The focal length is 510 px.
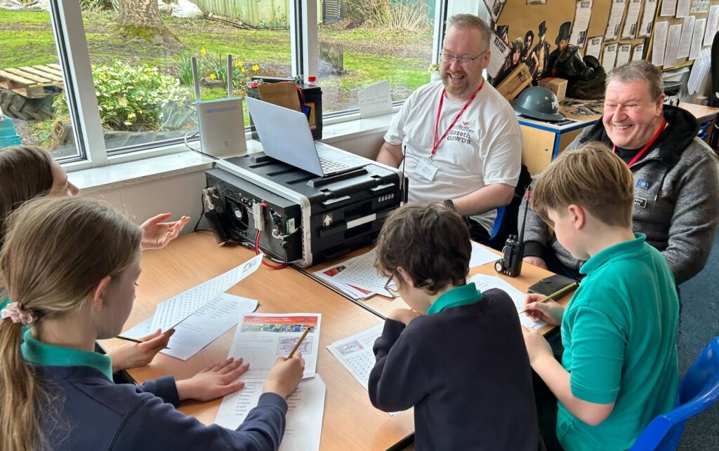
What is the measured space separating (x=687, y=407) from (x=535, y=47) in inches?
111

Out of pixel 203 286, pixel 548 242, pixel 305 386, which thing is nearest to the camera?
pixel 305 386

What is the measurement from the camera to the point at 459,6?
9.89 feet

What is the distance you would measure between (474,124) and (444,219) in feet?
4.51

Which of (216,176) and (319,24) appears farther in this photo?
(319,24)

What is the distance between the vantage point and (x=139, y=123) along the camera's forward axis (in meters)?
2.05

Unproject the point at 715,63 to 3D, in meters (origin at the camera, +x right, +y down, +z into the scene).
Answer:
(3.12, -1.42, 4.47)

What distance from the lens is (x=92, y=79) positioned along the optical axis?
1815 millimetres

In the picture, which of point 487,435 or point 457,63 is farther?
point 457,63

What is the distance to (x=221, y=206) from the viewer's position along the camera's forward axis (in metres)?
1.82

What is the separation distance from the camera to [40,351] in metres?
0.80

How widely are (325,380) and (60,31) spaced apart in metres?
1.51

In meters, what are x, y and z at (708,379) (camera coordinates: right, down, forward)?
(0.76, 0.34, 1.11)

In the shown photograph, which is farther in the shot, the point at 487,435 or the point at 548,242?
the point at 548,242

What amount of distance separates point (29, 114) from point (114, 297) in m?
1.30

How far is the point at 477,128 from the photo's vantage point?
225cm

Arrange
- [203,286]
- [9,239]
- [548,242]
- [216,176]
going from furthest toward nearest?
1. [548,242]
2. [216,176]
3. [203,286]
4. [9,239]

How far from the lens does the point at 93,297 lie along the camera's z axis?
0.81m

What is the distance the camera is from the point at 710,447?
1893 millimetres

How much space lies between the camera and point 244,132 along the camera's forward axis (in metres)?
2.06

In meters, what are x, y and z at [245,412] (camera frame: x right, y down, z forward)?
(-0.24, 0.39, 1.06)

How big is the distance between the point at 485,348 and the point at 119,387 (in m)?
0.62

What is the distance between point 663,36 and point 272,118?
13.3 feet
